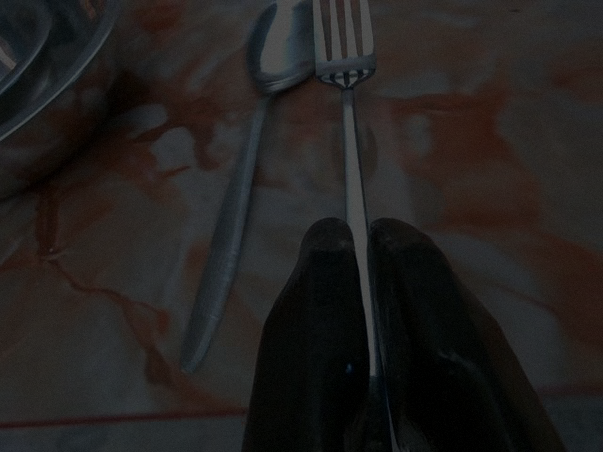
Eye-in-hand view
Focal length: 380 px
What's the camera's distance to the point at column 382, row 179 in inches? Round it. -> 6 in.
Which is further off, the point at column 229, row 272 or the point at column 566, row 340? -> The point at column 229, row 272.
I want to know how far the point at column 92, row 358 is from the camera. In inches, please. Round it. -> 5 in.
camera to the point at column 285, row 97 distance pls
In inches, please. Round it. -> 7 in.
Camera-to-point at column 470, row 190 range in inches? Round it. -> 5 in.
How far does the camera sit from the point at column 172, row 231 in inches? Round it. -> 6 in.
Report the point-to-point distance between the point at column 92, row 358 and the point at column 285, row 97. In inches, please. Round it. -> 5 in.
